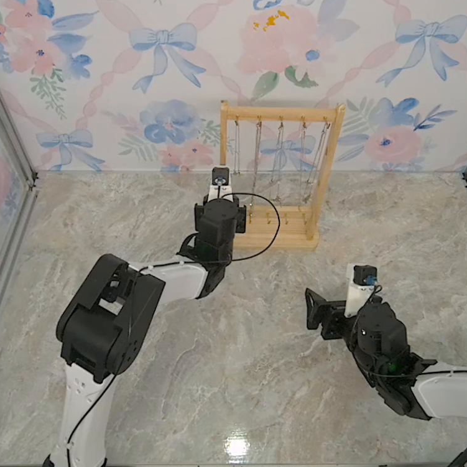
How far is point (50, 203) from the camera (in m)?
1.179
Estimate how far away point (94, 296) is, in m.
0.574
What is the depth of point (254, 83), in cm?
106.2
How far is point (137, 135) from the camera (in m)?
1.173
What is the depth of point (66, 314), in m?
0.570
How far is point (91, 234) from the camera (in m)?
1.111
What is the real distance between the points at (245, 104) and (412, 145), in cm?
45.4
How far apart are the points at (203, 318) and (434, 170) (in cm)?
76.7
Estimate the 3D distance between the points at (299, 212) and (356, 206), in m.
0.210
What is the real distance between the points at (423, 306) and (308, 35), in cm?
62.6
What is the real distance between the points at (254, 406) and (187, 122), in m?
0.670
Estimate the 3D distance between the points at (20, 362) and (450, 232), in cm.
100.0
